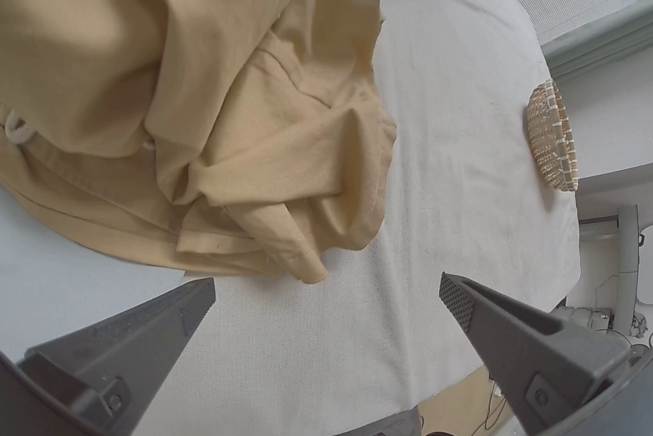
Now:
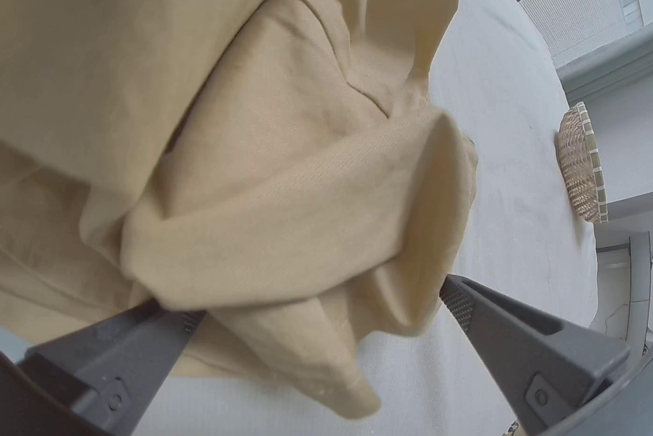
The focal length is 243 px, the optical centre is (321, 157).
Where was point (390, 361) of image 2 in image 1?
[346, 273]
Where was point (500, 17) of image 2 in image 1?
[472, 0]
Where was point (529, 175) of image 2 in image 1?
[484, 145]
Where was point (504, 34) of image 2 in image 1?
[474, 17]
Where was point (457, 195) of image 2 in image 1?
[363, 152]
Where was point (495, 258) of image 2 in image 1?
[442, 211]
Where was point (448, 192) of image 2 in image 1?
[358, 151]
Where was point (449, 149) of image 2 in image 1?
[357, 126]
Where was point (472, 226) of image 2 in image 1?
[418, 184]
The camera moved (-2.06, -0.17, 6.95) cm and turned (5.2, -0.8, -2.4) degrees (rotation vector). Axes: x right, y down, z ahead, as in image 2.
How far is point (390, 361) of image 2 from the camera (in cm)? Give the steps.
Match in image 1: (346, 273)
Lens distortion: too large to triangulate
Depth by eye ≈ 11.6 cm
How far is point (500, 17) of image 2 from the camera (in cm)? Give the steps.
Match in image 1: (472, 0)
Lens distortion: too large to triangulate
Depth by eye ≈ 45.2 cm
